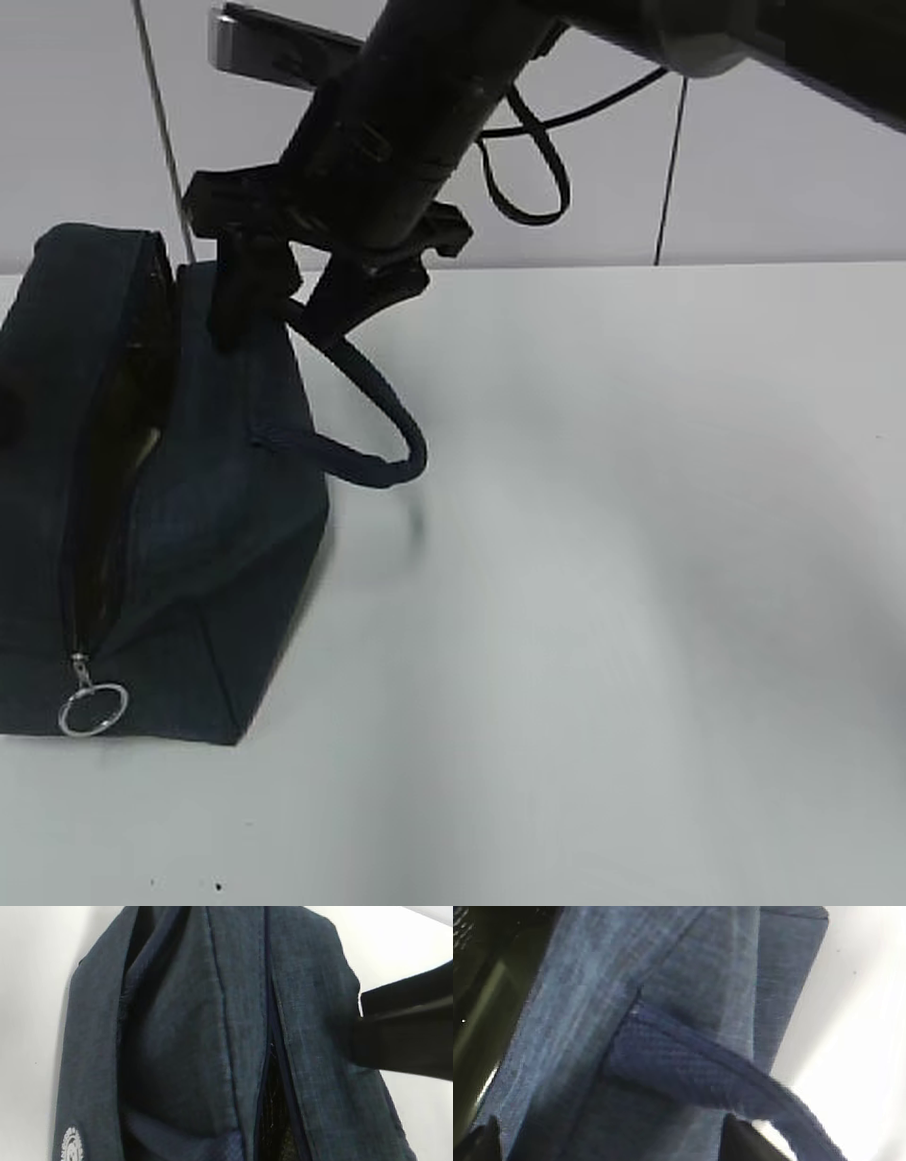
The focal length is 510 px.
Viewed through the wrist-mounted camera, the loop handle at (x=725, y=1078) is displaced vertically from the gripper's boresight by 1 inch up.
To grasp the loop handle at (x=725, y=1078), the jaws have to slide right.
